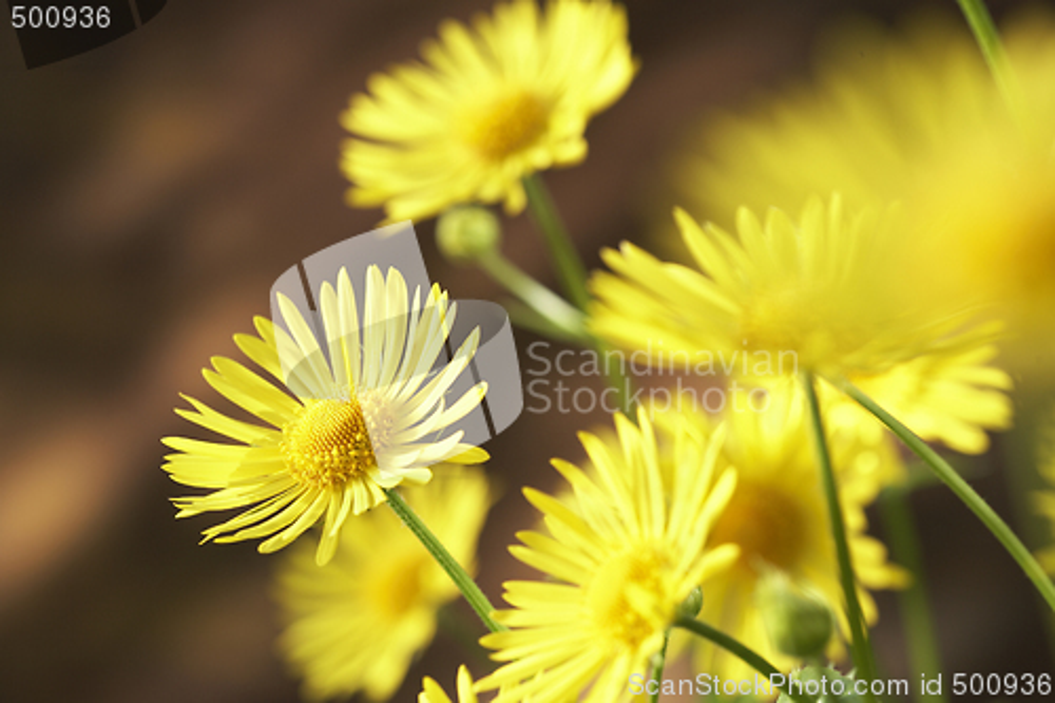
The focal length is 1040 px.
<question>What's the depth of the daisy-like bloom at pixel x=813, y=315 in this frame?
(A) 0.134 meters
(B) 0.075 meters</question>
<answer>(A) 0.134 meters</answer>
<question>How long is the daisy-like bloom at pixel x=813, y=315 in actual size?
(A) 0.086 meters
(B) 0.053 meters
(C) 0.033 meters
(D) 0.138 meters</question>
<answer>(B) 0.053 meters</answer>
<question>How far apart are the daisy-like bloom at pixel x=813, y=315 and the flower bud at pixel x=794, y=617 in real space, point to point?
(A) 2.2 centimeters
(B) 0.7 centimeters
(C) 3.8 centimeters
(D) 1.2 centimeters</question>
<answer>(C) 3.8 centimeters</answer>
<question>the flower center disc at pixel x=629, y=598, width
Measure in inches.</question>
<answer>0.4 inches</answer>
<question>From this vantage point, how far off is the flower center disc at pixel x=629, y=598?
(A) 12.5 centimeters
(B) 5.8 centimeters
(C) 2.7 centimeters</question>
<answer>(A) 12.5 centimeters</answer>
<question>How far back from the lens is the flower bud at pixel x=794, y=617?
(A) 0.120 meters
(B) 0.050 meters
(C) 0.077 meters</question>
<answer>(A) 0.120 meters</answer>
